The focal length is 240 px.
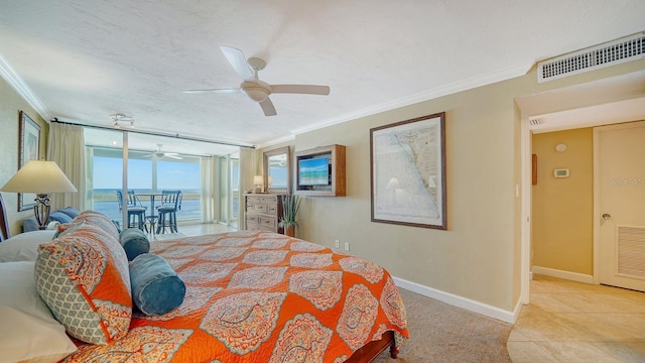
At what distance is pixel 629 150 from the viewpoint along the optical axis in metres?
2.99

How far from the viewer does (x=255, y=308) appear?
1.15m

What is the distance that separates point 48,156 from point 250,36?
4.32 m

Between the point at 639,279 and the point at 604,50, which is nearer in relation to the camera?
the point at 604,50

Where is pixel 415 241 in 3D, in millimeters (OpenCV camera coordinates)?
(1135, 730, 2943)

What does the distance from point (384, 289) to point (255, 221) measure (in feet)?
12.4

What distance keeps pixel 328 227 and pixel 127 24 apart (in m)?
3.36

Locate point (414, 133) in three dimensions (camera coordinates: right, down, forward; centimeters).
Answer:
(112, -58, 293)

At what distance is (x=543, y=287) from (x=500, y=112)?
7.82 ft

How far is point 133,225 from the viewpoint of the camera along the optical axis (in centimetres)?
600

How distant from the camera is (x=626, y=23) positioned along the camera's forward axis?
166cm

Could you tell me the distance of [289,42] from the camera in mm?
1869

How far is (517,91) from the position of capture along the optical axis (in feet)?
7.43

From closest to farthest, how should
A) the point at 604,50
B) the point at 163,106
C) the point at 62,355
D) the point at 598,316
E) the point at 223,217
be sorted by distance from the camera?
the point at 62,355
the point at 604,50
the point at 598,316
the point at 163,106
the point at 223,217

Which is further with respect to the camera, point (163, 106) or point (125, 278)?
point (163, 106)

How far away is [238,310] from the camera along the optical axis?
112cm

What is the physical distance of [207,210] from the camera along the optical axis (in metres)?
8.01

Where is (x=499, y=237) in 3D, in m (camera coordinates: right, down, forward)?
(1.72, 0.54, 2.35)

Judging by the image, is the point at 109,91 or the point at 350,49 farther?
the point at 109,91

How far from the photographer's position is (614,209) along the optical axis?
3090mm

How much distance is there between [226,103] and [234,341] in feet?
9.52

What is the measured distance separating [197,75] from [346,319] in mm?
2516

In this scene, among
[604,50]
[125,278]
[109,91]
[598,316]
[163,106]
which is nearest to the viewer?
[125,278]
